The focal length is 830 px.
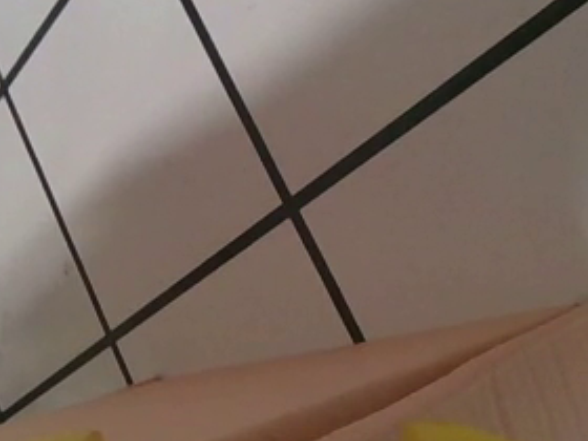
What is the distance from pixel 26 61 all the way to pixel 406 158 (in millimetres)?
157

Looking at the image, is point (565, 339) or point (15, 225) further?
point (15, 225)

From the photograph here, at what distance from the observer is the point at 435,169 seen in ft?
0.597

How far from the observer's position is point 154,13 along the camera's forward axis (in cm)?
23.3

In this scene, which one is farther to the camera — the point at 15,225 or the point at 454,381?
the point at 15,225

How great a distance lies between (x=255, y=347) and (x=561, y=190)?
0.101m

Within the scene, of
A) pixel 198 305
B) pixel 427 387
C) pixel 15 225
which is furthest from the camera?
pixel 15 225

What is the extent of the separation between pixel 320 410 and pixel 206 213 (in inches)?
4.98

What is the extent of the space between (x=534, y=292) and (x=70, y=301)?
17.5cm

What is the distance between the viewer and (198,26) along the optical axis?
0.726ft

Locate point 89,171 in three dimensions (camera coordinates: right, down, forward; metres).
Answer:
(-0.067, -0.016, 0.268)

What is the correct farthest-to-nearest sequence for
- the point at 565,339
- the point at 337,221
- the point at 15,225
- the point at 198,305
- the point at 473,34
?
the point at 15,225 → the point at 198,305 → the point at 337,221 → the point at 473,34 → the point at 565,339

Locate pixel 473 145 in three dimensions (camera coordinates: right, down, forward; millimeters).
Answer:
(37, -16, 175)

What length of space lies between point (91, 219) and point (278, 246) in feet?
0.274

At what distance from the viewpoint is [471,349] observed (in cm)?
13.8

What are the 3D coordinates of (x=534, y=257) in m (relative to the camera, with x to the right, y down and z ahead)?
(0.048, 0.007, 0.171)

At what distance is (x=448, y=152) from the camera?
179mm

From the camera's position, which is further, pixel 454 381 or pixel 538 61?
pixel 538 61

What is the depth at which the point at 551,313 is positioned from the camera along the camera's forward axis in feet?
0.517

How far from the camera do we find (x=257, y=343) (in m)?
0.230

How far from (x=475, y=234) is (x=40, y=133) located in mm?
168

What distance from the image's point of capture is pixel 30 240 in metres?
0.303

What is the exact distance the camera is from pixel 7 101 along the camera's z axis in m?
0.295
